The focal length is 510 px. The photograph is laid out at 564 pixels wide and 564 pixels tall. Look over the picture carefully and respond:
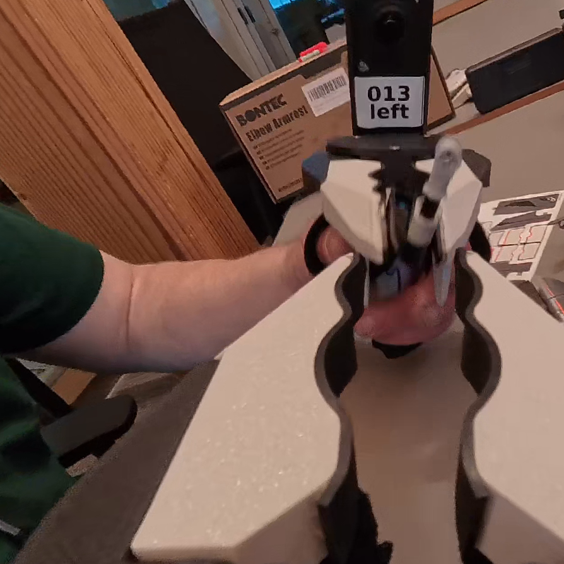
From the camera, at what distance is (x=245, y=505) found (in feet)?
0.228

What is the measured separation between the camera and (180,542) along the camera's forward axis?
6.7 cm

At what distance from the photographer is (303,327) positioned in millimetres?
102

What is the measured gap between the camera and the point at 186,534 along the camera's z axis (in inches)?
2.67

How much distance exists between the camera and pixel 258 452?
7.7 centimetres

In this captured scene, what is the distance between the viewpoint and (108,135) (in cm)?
69.6

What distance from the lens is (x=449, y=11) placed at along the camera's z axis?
161.6 cm

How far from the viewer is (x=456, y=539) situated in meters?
0.213

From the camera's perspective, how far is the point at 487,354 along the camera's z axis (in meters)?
0.091
